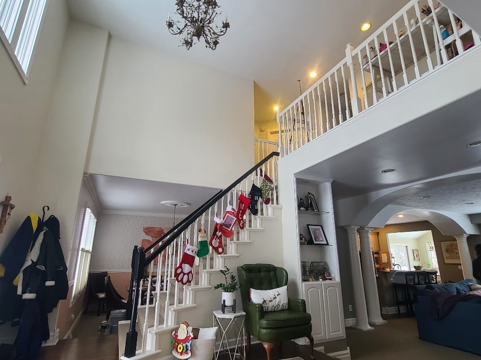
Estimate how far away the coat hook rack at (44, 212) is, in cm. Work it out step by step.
Edges: (45, 205), (44, 221)
Actual size ≈ 23.3 cm
Size in pixels = √((45 − 44)² + (221 − 205)²) = 16 px
Focal length ≈ 250 px
Distance from the camera = focal length × actual size ÷ size in pixels = 250 × 23.3 ÷ 16 = 364.1 cm
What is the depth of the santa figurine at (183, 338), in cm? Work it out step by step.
Edges: (183, 321), (183, 359)
Actual size ≈ 40.9 cm
Size in pixels = 359 − 321 = 38 px
Distance from the camera = focal length × actual size ÷ size in pixels = 250 × 40.9 ÷ 38 = 269.1 cm
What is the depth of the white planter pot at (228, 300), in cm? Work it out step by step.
Edges: (228, 291), (228, 306)
Actual size ≈ 18.7 cm
Size in pixels = 306 − 291 = 15 px
Distance from the camera = focal length × actual size ÷ size in pixels = 250 × 18.7 ÷ 15 = 311.7 cm
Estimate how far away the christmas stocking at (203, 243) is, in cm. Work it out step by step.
Edges: (203, 229), (202, 258)
Actual size ≈ 40.7 cm
Size in pixels = √((203 − 202)² + (258 − 229)²) = 29 px
Distance from the camera = focal length × actual size ÷ size in pixels = 250 × 40.7 ÷ 29 = 350.9 cm
